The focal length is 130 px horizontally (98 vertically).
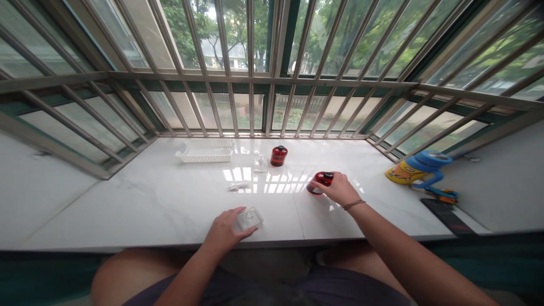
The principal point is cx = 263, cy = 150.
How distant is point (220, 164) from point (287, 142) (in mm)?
474

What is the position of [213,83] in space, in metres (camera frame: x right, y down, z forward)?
(-0.276, -0.488, 0.720)

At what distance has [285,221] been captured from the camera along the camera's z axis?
1.447 feet

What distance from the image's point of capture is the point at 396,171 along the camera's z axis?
601 millimetres

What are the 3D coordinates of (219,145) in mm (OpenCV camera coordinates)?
(-237, -43, 711)

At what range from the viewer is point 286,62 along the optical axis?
574 millimetres

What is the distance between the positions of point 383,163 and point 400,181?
0.27 metres

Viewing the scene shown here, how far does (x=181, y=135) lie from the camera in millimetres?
850

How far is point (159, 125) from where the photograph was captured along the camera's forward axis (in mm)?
852

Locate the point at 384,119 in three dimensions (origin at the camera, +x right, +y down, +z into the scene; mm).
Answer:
(755, -265, 817)

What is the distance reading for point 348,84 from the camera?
60.0cm

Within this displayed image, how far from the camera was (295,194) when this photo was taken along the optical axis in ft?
1.76

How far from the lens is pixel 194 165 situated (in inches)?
26.17

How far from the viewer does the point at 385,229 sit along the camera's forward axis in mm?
304
